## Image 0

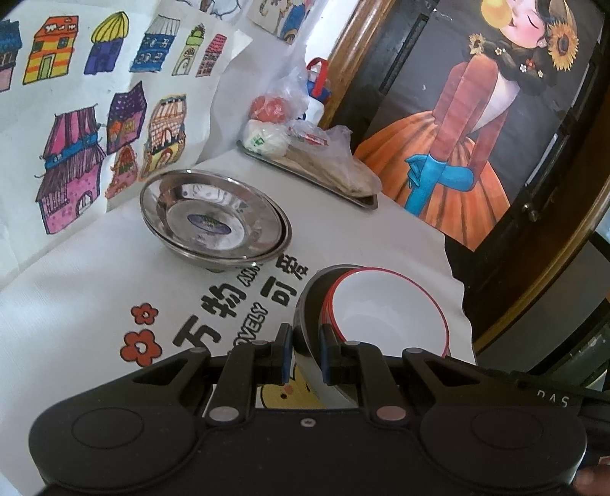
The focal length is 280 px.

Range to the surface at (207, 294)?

It's about 24.2 cm away.

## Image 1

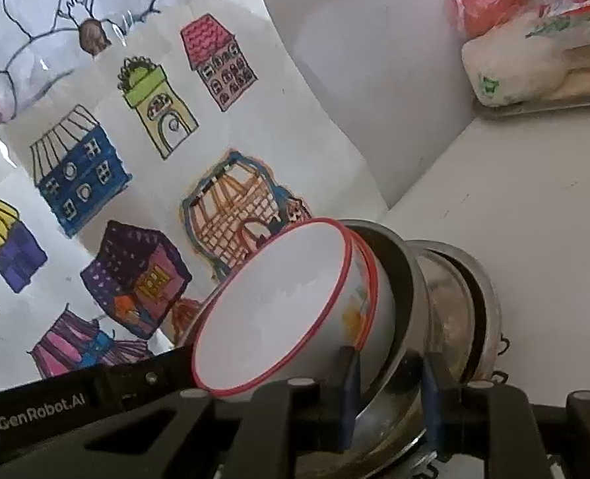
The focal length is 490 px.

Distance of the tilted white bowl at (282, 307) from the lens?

17.8 cm.

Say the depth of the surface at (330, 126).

Roughly 35.5 cm.

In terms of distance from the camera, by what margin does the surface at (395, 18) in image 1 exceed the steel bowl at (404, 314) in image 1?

Depth difference is 22.4 cm.

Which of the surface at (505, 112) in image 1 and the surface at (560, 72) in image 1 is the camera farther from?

The more distant is the surface at (505, 112) in image 1.

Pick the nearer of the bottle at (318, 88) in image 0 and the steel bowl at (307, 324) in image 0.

It looks like the steel bowl is nearer.

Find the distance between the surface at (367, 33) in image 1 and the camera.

Around 36.8 cm.

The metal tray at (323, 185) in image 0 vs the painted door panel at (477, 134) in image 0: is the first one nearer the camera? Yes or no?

yes

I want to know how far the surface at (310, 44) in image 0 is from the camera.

It's roughly 54.4 cm from the lens.

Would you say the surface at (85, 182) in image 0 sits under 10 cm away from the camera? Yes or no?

no

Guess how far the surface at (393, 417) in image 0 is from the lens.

Somewhere near 5.7 cm.

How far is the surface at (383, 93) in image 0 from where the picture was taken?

It's 76.5 cm away.

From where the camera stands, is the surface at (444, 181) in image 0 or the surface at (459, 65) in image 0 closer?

The closer one is the surface at (459, 65) in image 0.

